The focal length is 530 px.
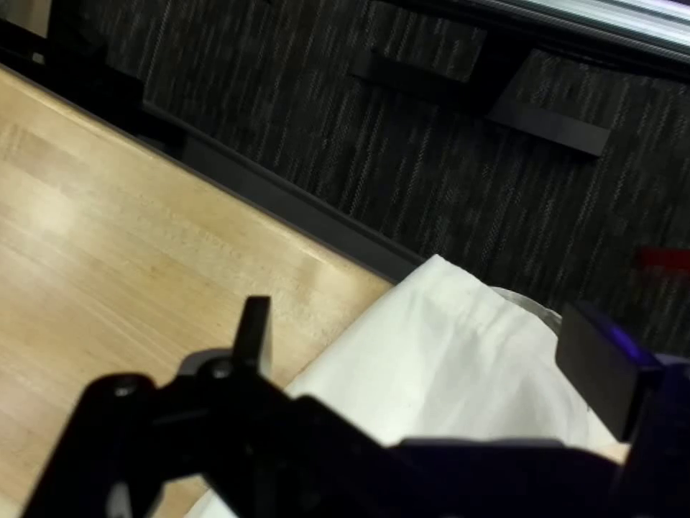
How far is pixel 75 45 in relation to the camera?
4.370ft

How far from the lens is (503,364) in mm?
278

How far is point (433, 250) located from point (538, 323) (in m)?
1.024

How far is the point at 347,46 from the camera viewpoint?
51.22 inches

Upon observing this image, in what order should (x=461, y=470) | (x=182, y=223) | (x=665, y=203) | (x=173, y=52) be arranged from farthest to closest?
(x=173, y=52) → (x=665, y=203) → (x=182, y=223) → (x=461, y=470)

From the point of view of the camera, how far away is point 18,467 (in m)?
0.363

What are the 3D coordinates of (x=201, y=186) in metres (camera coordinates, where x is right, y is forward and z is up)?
(-0.092, 0.335, 0.047)

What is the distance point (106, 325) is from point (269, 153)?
3.468 ft

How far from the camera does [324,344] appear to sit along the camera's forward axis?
33.0 centimetres

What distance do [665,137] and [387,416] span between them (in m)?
1.215

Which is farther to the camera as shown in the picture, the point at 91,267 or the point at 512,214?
the point at 512,214

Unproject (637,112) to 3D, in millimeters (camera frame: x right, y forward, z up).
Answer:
(663, 1232, 333)

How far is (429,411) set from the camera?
11.87 inches

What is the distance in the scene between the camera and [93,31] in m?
1.416

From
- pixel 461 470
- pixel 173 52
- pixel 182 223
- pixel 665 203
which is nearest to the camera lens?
pixel 461 470

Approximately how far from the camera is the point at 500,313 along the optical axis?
0.290 m

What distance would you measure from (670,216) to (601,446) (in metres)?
1.135

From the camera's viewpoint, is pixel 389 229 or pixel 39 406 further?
pixel 389 229

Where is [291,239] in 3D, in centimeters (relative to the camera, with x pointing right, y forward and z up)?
(-3.4, 33.0, 1.2)

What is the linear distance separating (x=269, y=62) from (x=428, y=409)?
3.997 ft

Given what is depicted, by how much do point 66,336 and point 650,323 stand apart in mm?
1286

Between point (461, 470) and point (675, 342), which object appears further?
point (675, 342)

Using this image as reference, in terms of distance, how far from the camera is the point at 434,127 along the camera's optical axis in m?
1.284
